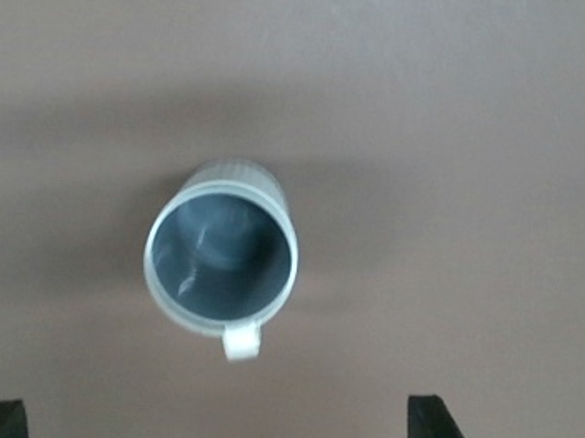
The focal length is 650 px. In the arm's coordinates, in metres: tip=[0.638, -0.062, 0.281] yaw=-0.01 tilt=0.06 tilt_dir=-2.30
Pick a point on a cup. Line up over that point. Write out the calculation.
Cup: at (220, 247)
Spot straight below the gripper: (256, 199)
Gap right in the picture ≈ -0.025 m
Gap up in the picture ≈ -0.033 m
Picture right, in the arm's axes = (cos(yaw), sin(yaw)) = (cos(-0.01), sin(-0.01)) = (1.000, -0.010)
Picture up, in the arm's axes = (-sin(yaw), cos(yaw)) = (0.010, 1.000)
Move = gap right × picture right + gap up × picture up = -0.025 × (1.000, -0.010) + (-0.033) × (0.010, 1.000) = (-0.025, -0.033) m
Goal = tip + move = (0.638, -0.062) + (-0.025, -0.033) = (0.613, -0.095) m
Length of the move = √((-0.025)² + (-0.033)²) = 0.041 m
Lined up to begin with (within 0.02 m)? 0.041 ≥ 0.02, so no
